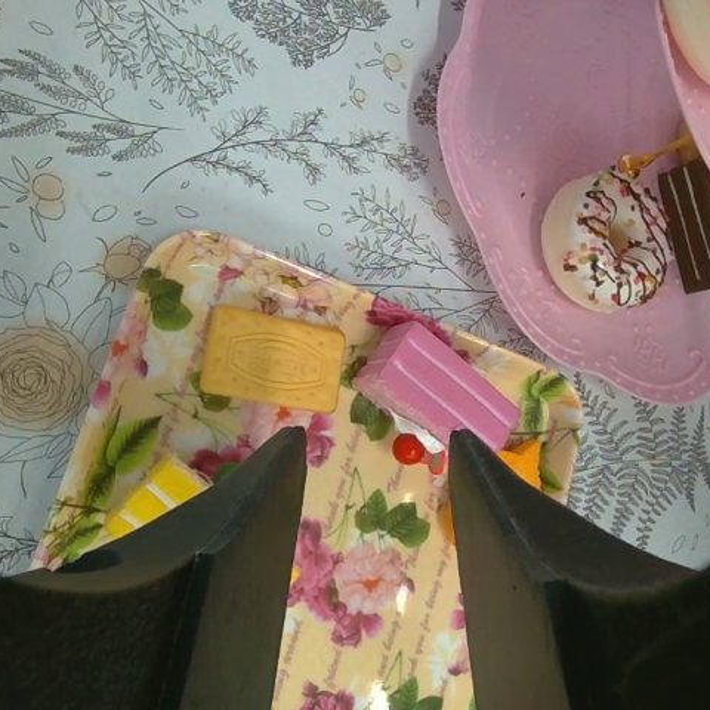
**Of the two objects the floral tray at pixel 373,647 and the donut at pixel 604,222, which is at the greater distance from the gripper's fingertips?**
the donut

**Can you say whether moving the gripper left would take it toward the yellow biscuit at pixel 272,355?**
yes

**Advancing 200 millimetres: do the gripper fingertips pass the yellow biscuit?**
yes

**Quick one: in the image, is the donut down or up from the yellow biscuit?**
up

